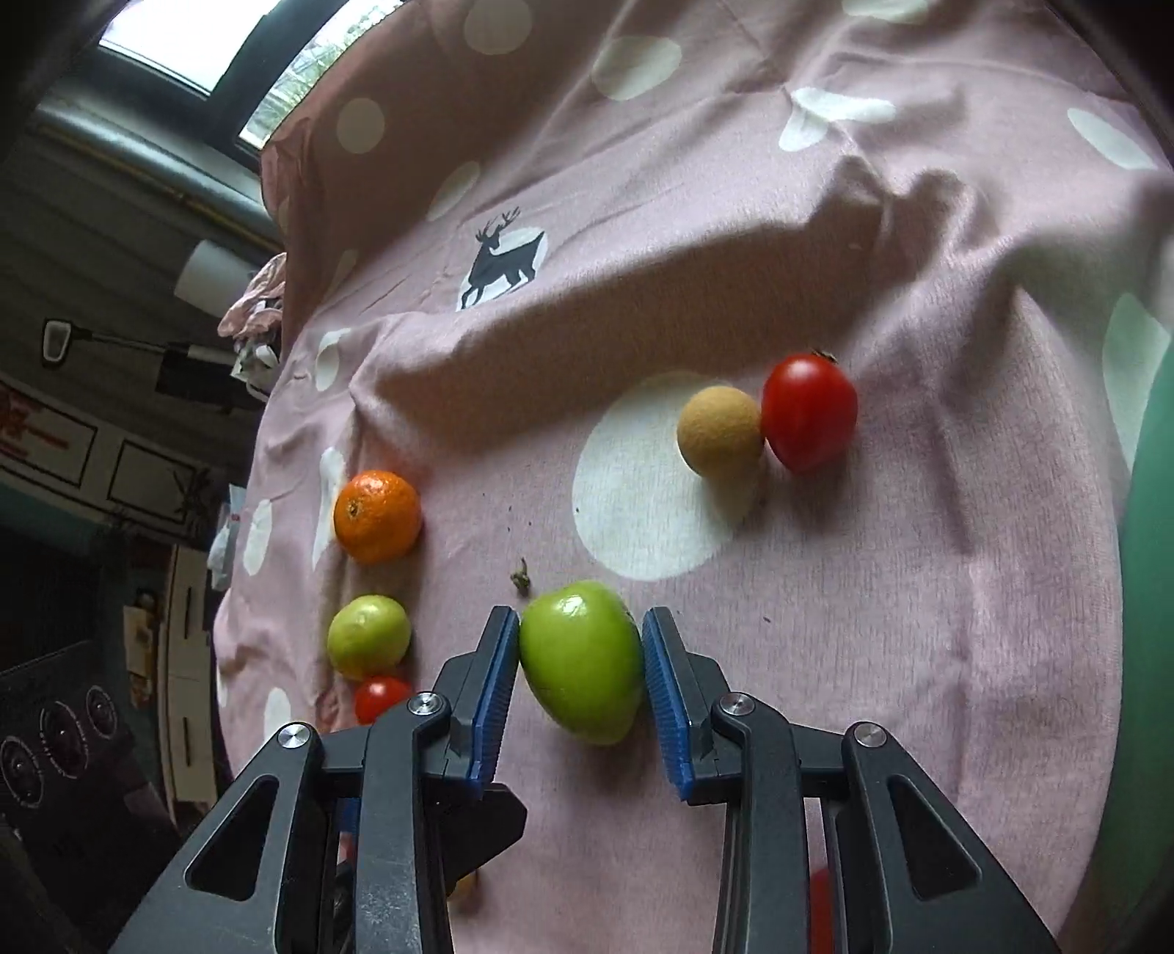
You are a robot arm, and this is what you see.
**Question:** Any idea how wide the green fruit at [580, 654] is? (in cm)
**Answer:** 3.0

